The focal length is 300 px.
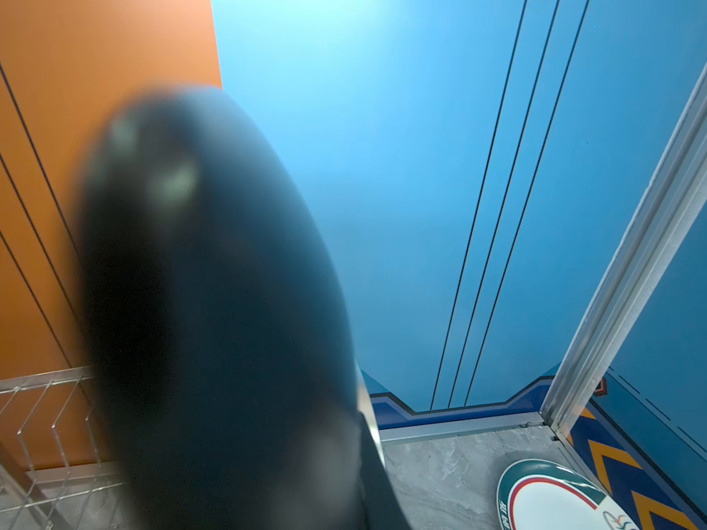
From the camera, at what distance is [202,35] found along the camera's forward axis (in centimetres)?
27.5

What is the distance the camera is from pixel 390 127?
1.155ft

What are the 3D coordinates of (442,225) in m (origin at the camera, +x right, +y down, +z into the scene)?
(0.123, -0.052, 0.429)

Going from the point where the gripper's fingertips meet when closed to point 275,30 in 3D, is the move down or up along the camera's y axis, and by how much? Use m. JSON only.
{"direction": "up", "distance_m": 0.267}

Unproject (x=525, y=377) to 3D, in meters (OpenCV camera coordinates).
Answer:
(0.337, 0.207, 0.624)

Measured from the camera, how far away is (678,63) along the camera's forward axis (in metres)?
0.38

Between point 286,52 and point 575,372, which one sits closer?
point 286,52

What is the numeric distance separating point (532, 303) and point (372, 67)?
0.44 metres

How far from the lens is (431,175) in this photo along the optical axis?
0.39 m

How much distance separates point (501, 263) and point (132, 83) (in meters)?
0.52

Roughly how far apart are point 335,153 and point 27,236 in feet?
1.25

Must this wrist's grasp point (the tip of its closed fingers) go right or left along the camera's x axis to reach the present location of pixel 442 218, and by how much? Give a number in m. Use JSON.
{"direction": "right", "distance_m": 0.130}

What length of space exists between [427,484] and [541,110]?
55.2 cm

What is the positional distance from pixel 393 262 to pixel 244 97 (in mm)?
275

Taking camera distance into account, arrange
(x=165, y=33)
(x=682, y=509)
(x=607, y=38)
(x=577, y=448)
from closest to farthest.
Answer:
(x=165, y=33)
(x=607, y=38)
(x=682, y=509)
(x=577, y=448)

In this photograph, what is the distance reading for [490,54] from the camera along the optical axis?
13.30 inches

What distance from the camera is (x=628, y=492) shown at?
0.55 meters

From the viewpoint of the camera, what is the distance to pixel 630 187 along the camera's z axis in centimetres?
45.5

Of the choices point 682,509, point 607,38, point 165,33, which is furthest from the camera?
point 682,509

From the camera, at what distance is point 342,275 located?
1.429 feet

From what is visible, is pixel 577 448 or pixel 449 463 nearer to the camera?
pixel 449 463

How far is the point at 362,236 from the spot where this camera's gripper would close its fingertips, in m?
0.33

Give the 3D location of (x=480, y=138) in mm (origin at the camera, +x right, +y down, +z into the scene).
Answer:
(157, -148, 381)

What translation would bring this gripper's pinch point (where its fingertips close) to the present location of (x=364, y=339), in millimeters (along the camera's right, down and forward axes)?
(25, 67, 407)

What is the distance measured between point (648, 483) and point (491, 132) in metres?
0.58

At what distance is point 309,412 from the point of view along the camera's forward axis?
0.255 feet

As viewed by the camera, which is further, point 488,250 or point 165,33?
point 488,250
